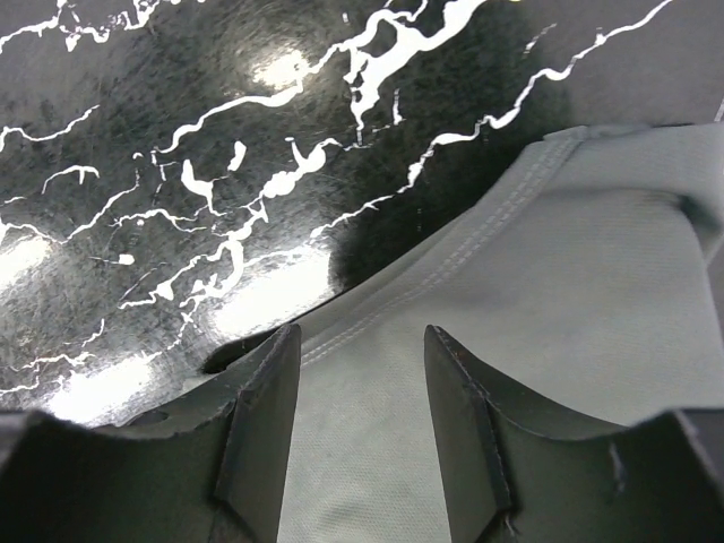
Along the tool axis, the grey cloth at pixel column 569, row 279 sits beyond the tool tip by 3 cm.
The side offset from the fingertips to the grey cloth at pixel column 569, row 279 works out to 8 cm to the right.
